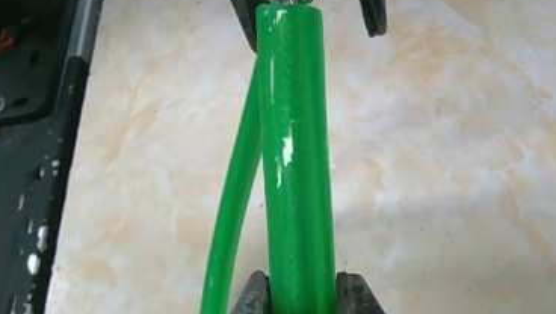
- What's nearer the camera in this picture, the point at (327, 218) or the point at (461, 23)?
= point at (327, 218)
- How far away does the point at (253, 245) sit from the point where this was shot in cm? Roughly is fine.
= 33
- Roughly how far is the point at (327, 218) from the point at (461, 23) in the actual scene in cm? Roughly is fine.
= 27
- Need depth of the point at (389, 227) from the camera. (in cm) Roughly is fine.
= 31
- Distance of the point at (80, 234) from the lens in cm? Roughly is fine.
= 37
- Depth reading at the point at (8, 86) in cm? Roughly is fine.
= 43
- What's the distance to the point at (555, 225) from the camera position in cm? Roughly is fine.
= 29
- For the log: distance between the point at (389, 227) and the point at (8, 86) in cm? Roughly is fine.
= 27
